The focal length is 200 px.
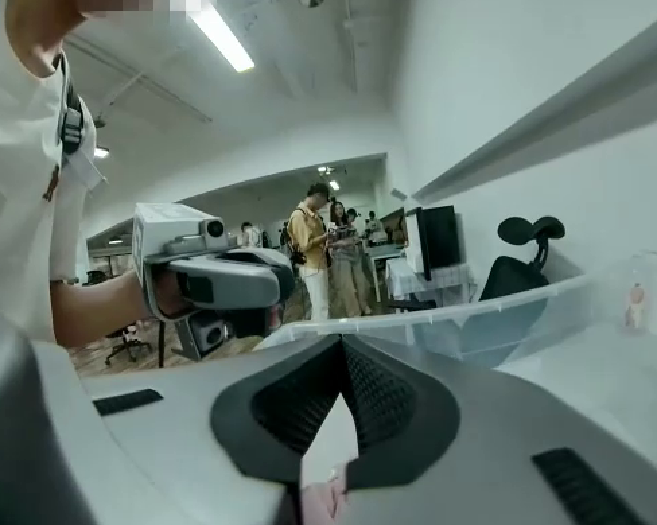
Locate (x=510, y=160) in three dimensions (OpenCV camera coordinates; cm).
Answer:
(92.9, -50.2, 73.1)

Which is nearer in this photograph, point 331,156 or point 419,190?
point 419,190

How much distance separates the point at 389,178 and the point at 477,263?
1897 millimetres

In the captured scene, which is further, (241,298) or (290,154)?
(290,154)

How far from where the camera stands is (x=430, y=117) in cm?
125.6

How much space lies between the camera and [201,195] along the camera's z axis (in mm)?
3320

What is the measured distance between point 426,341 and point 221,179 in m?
3.72

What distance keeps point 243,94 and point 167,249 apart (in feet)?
11.61

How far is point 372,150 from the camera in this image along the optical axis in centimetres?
252.3

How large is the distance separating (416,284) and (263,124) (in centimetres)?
316.3

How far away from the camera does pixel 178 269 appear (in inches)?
5.66

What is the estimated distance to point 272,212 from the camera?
15.769 ft

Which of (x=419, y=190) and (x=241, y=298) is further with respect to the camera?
(x=419, y=190)

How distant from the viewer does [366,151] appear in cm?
254.3

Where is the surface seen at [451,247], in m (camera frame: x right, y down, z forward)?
(1.022, -0.114, 1.519)

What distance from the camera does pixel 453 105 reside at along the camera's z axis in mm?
889

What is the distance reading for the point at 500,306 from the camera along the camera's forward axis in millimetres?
222

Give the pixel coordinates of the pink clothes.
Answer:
(321, 502)
